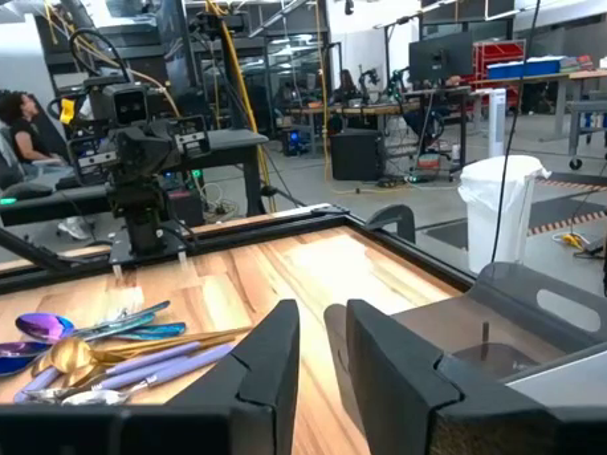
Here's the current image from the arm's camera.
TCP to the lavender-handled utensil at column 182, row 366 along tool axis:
261 mm
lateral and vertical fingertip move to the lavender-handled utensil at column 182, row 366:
left 116 mm and down 211 mm
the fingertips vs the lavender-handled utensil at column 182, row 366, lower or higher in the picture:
higher
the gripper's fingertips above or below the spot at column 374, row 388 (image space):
above
